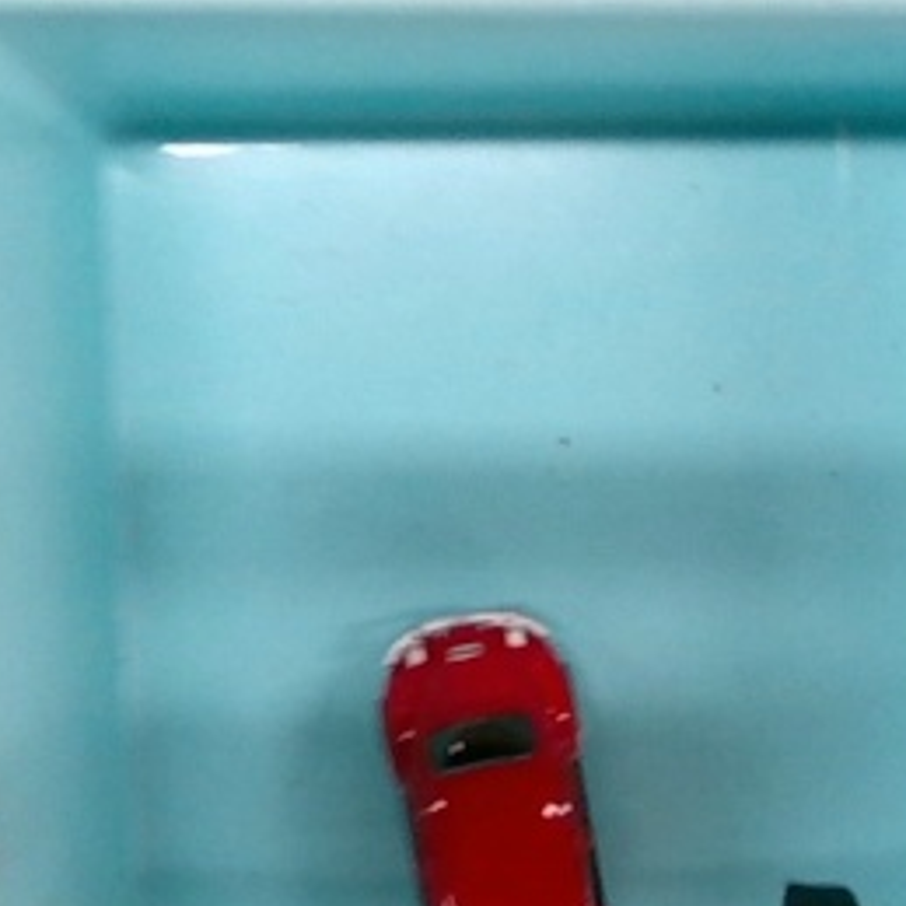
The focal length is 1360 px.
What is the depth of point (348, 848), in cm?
33.9
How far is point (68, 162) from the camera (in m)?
0.301
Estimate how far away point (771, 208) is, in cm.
33.2
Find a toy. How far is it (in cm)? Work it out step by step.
Pixel: (498, 834)
Opposite edges: (414, 856), (593, 826)
Size in pixels = √((593 - 414)² + (856 - 826)²) = 181 px
True size ≈ 4.0 cm
Distance from the camera = focal length × true size / size in pixels = 1360 × 4.0 / 181 = 30.1 cm
